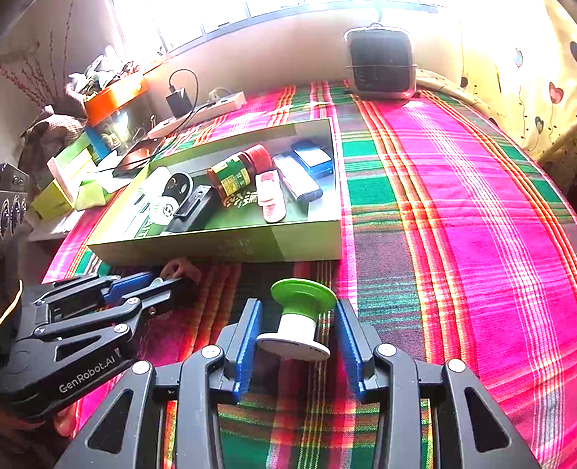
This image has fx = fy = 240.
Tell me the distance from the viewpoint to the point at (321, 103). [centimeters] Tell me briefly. Close to 36.3 cm.
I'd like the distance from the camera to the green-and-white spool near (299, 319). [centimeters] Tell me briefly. The green-and-white spool near (299, 319) sits about 10.2 cm away.
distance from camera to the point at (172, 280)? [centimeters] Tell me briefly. I'd estimate 14.0 cm.
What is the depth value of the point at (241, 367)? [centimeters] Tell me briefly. That's 7.2 cm.
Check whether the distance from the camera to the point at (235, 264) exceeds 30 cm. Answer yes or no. no
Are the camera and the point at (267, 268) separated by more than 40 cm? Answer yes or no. no
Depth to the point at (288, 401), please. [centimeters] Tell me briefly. Roughly 9.8 cm.
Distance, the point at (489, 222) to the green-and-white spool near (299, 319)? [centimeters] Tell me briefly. roughly 16.1 cm
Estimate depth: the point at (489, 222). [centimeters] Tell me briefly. Maybe 13.4 cm.
